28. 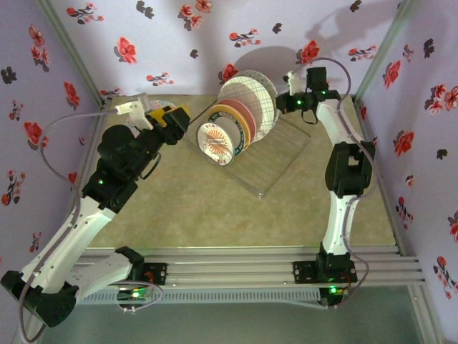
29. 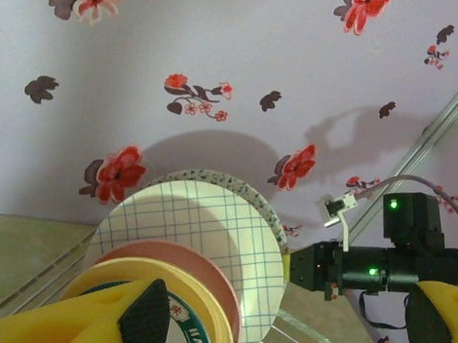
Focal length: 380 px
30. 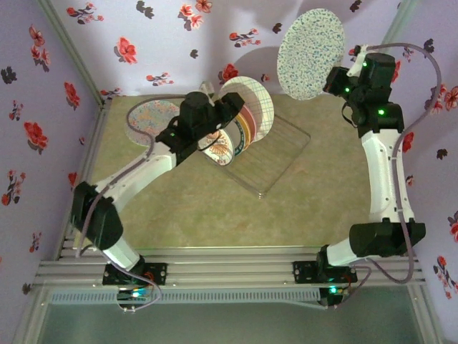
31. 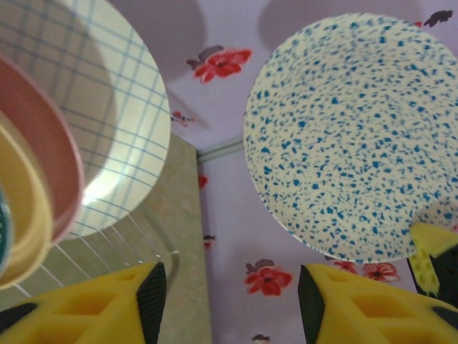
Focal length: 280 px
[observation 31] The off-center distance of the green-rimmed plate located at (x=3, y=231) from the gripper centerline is 6 in left.
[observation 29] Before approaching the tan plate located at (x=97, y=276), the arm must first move 8 in left and 9 in down.
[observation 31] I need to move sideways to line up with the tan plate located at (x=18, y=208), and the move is 6 in left.
